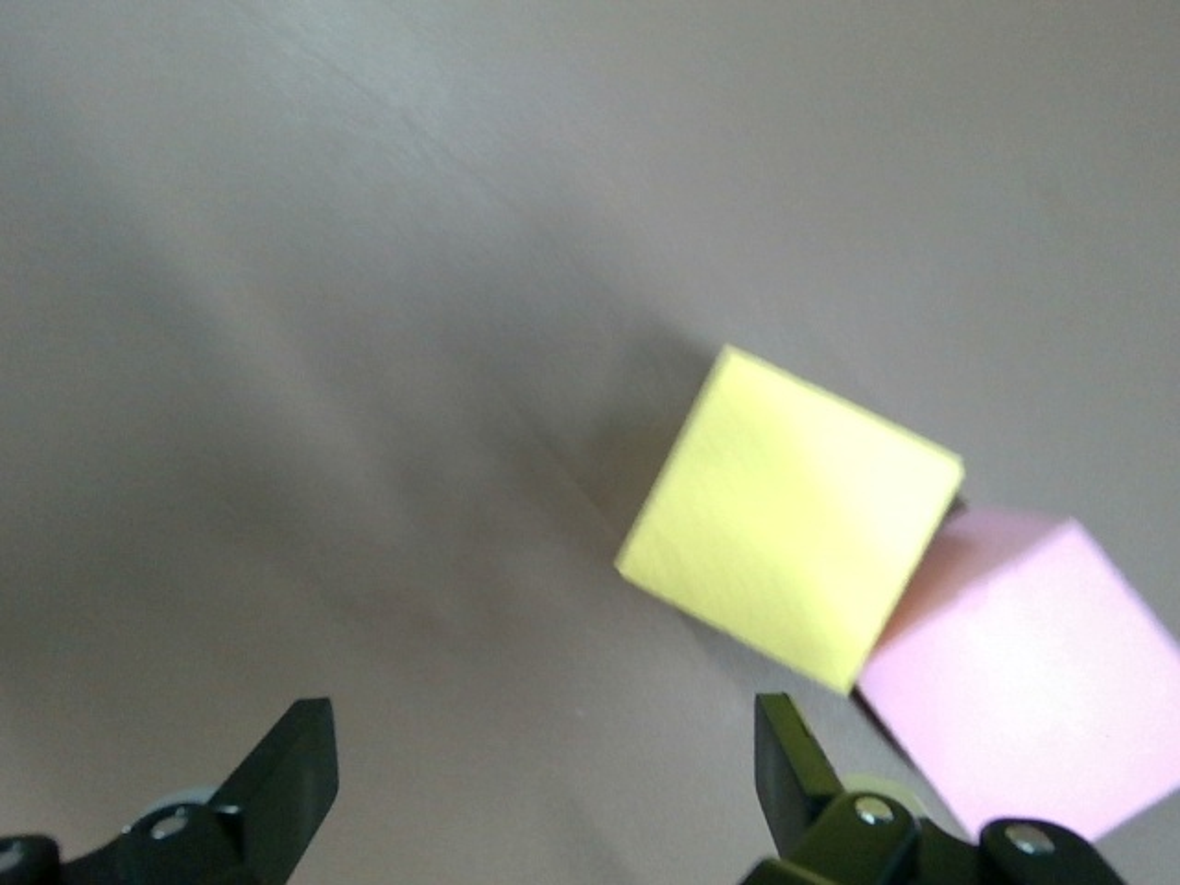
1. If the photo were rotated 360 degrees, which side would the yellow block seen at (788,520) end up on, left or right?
right
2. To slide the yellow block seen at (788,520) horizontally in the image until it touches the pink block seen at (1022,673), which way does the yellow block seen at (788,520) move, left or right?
right
